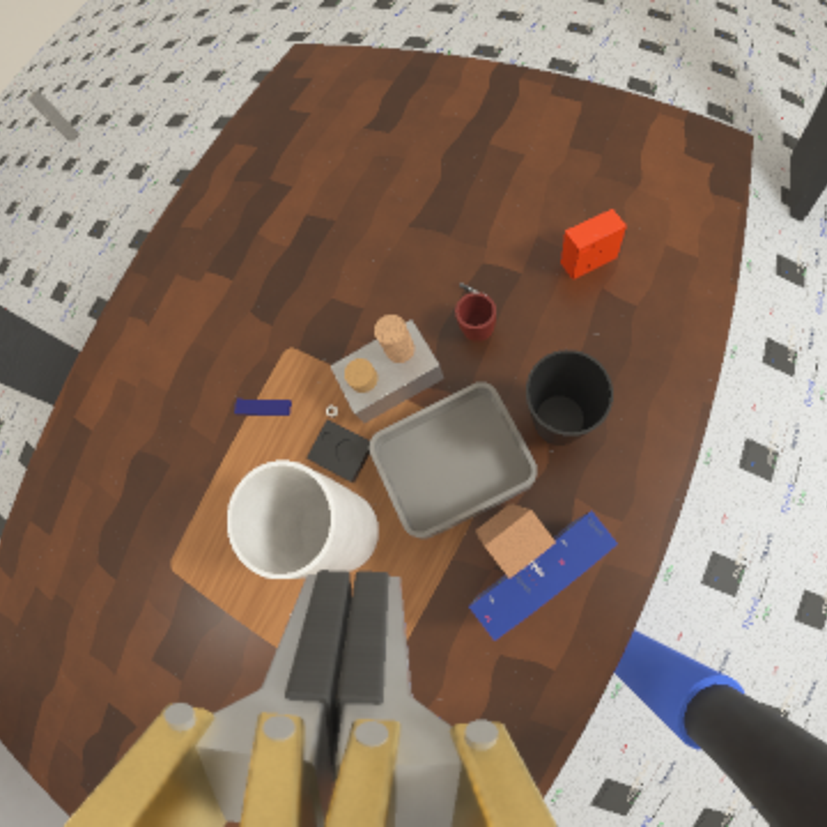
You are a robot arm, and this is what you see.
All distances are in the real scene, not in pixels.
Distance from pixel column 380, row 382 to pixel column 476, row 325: 145 millimeters
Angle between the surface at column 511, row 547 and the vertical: 80°
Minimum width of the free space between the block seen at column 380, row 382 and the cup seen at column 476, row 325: 45 millimeters
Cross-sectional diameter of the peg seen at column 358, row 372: 34 millimeters
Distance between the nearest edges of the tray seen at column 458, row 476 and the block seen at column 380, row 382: 29 millimeters
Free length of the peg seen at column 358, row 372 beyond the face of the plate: 21 millimeters
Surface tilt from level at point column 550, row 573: 0°
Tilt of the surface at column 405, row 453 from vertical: 90°
